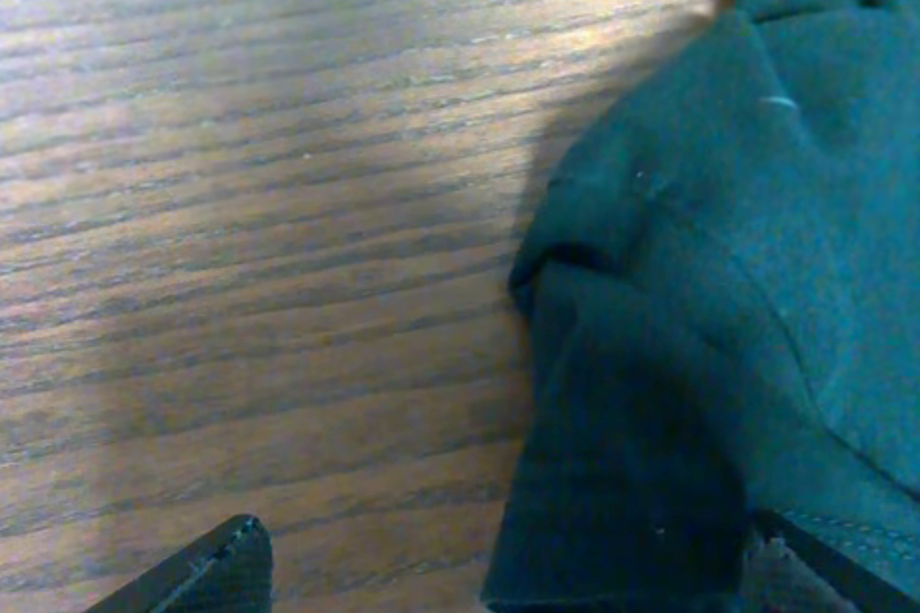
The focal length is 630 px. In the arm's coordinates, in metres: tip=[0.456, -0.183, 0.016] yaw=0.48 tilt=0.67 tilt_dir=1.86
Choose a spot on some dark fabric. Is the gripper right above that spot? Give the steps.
Dark fabric: at (807, 280)
Going straight down, the gripper lands at: (469, 525)
Error right in the image ≈ 0.058 m
Error up in the image ≈ 0.044 m
Image right, in the arm's axes = (cos(yaw), sin(yaw)) = (cos(0.48), sin(0.48)) = (0.887, 0.462)
Image up, in the arm's axes = (-sin(yaw), cos(yaw)) = (-0.462, 0.887)
Move = error right · image right + error up · image up = 0.058 · (0.887, 0.462) + 0.044 · (-0.462, 0.887) = (0.031, 0.066) m
New position = tip + move = (0.456, -0.183) + (0.031, 0.066) = (0.487, -0.117) m
Distance to move = √(0.031² + 0.066²) = 0.073 m
Lined up (within 0.02 m)? 0.073 ≥ 0.02, so no
